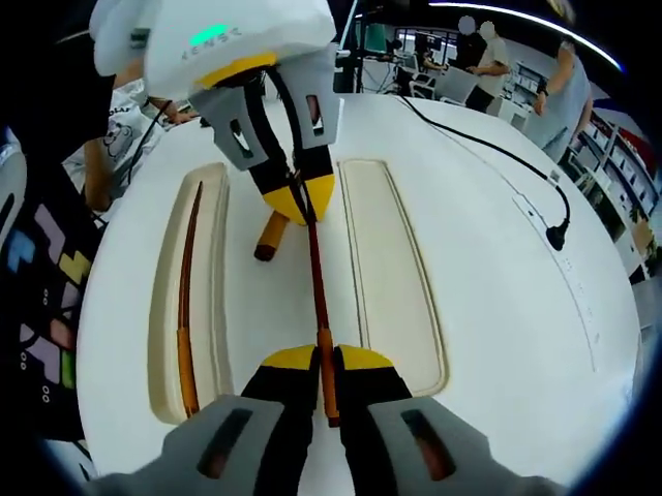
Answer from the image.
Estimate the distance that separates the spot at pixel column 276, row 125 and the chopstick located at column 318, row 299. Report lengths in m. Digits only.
0.306
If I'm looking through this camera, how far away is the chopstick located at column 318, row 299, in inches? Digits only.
5.3
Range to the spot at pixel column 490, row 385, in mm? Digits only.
98
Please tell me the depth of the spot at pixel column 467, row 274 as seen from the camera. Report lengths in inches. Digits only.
6.0
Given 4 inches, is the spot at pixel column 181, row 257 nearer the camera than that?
no
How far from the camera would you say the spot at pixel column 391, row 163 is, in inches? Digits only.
9.5
